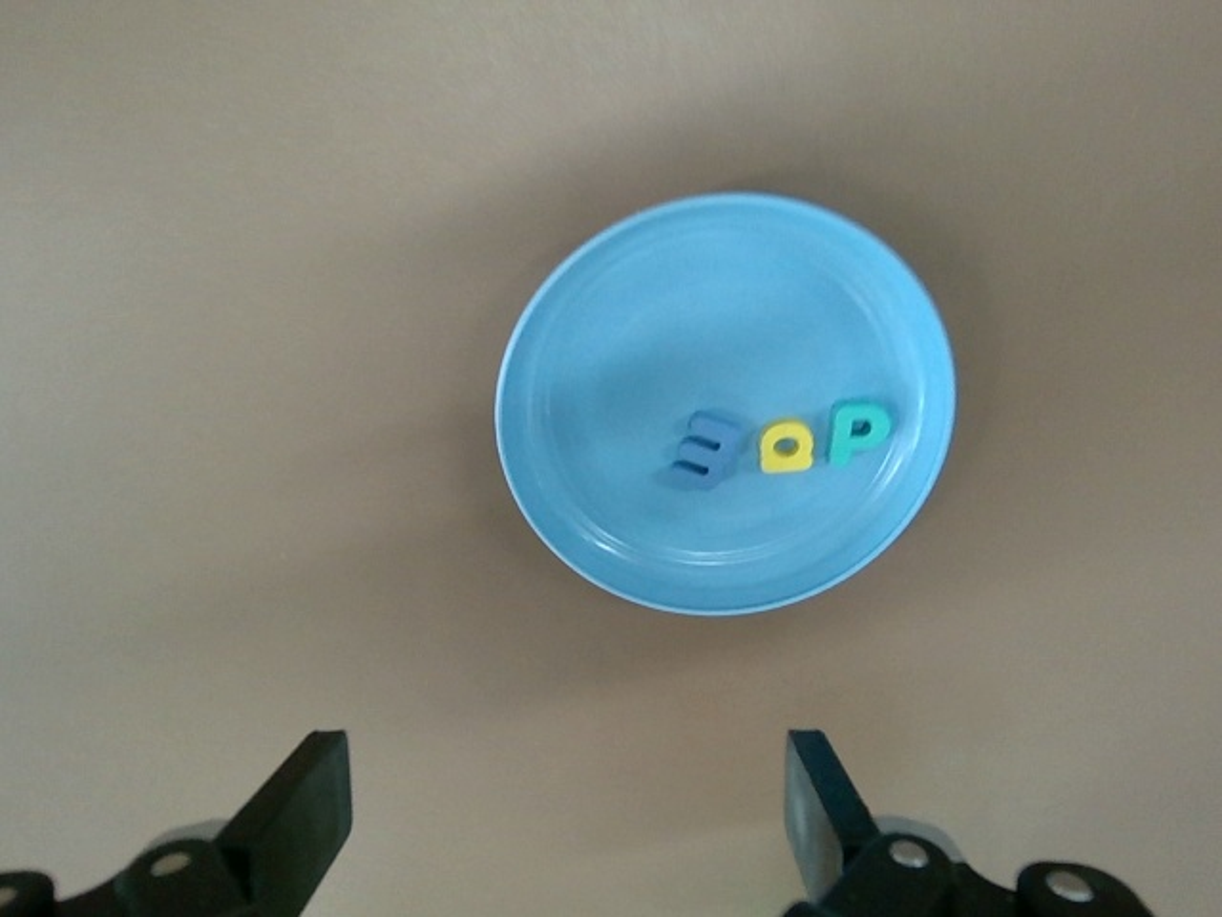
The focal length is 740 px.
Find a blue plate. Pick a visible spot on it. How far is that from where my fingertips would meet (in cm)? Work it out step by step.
Where the fingertips would meet: at (570, 746), depth: about 16.4 cm
Blue plate: at (739, 310), depth: about 31.6 cm
Forward = object depth - fingertip depth = 31.6 - 16.4 = 15.2 cm
Right of the fingertips: about 6.3 cm
Down from the fingertips: about -12.9 cm
Distance = sqrt(forward^2 + right^2 + down^2) = sqrt(15.2^2 + 6.3^2 + (-12.9)^2) = 20.9 cm
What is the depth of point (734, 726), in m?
0.431
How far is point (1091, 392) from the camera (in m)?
0.334
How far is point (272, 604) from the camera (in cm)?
39.9
